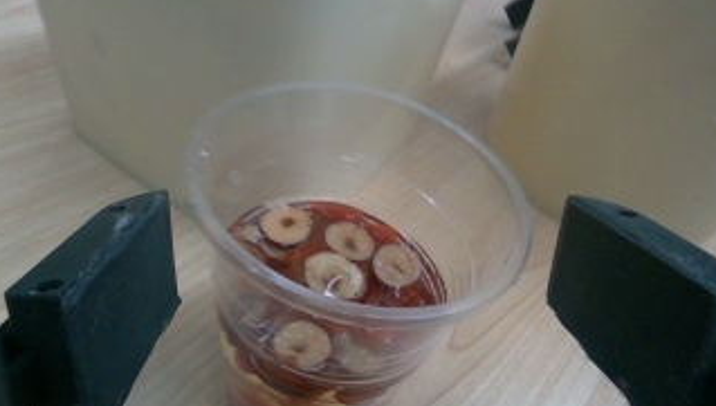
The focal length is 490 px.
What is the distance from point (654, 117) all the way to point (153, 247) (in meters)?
0.207

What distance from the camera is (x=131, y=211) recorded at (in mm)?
82

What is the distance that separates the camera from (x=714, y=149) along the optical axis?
20.9 cm

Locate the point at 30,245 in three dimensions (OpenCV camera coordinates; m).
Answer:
(-0.128, 0.017, 0.179)

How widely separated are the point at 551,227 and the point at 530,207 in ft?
0.050

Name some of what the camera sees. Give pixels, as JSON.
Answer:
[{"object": "cup", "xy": [353, 274]}]

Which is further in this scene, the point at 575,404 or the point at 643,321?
the point at 575,404

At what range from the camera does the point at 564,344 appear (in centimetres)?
19.9

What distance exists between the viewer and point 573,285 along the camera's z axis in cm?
9.5

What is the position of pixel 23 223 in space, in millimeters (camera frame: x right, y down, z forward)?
(-136, 8, 186)

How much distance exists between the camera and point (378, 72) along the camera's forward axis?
18.1cm

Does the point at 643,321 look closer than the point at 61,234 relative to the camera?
Yes

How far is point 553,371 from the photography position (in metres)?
0.189

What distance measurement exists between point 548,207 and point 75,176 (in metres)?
0.230

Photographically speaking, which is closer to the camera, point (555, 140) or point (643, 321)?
point (643, 321)

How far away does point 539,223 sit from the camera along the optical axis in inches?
10.08

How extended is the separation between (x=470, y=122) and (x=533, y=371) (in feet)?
0.562

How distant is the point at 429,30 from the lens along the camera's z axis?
0.200 m
